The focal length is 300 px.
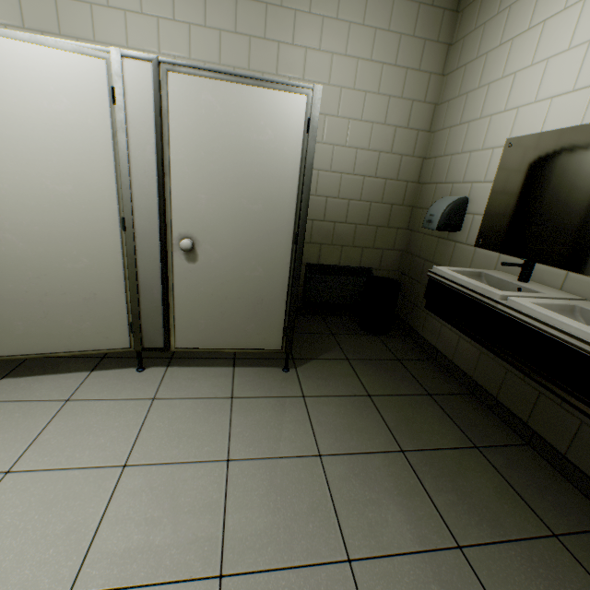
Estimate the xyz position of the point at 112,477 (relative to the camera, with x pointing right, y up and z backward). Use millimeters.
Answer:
(-866, -866, -1403)

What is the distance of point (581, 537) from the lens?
1.37 metres

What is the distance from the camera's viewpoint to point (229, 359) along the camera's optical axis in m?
2.46

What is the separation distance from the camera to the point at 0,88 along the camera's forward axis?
1.46 metres

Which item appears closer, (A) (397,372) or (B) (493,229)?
(B) (493,229)

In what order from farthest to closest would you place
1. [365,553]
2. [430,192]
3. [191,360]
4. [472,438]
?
[430,192], [191,360], [472,438], [365,553]

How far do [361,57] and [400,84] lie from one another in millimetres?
454

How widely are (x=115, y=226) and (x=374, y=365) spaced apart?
2239mm

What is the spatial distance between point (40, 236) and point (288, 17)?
2.66 metres

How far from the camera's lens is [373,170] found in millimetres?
3113

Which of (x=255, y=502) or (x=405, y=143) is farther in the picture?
(x=405, y=143)

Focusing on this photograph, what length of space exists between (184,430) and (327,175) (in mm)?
2620

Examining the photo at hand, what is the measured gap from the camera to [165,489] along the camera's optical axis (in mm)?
1372

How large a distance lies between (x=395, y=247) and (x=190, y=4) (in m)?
2.93

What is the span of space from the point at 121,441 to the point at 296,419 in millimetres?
992

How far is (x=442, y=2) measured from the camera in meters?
2.71

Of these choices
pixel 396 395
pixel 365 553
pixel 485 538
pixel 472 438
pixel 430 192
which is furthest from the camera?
pixel 430 192

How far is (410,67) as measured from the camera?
112 inches

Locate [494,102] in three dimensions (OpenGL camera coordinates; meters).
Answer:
(1.56, 1.50, -2.30)

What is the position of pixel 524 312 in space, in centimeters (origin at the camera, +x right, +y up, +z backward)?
(106, -8, -137)

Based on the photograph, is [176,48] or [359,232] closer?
[176,48]

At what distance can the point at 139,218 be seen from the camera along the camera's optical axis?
183 centimetres

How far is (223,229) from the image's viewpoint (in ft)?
6.34
